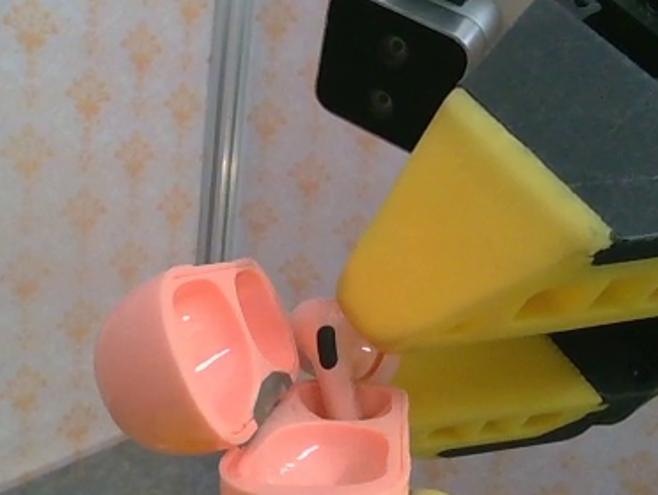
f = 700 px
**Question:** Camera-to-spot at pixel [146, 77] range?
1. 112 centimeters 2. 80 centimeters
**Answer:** 2.

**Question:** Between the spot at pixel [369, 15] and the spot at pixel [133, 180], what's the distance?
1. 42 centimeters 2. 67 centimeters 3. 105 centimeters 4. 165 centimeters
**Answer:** 2.

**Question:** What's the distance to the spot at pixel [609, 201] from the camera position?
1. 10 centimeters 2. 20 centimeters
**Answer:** 1.

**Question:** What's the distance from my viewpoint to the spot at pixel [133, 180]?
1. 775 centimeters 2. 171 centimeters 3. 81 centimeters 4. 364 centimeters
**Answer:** 3.

